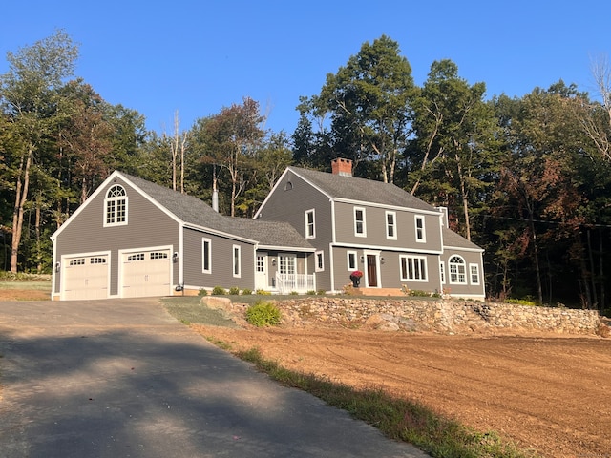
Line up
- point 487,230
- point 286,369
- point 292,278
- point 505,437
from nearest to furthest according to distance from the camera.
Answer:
point 505,437
point 286,369
point 292,278
point 487,230

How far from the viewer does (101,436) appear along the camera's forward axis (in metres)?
6.27

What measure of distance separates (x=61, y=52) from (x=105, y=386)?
1715 inches

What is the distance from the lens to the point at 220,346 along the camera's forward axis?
42.2 ft

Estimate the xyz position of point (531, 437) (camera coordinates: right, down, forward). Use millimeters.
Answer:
(2760, 2550, 7121)

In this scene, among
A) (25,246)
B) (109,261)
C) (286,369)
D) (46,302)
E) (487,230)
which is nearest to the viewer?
(286,369)

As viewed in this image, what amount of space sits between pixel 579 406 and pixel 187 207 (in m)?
22.4

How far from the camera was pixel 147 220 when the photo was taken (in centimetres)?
2639

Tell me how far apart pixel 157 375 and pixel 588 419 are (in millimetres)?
6756

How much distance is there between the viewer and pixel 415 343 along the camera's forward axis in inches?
771

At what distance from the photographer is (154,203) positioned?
86.8 ft

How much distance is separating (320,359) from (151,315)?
22.7 feet

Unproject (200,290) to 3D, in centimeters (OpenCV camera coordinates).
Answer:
(-469, 274, 2592)

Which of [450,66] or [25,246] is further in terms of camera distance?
[450,66]

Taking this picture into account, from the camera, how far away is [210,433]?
6.50 m

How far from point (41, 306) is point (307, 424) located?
47.8ft

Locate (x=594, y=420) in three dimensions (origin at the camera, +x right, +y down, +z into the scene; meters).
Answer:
(4.34, 2.88, 8.76)

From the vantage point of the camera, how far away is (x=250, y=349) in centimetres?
1249

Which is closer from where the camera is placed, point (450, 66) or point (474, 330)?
point (474, 330)

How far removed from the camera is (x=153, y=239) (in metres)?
26.2

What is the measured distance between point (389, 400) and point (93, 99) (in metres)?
49.0

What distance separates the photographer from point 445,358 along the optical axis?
52.5 ft

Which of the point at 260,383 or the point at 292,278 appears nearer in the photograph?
the point at 260,383
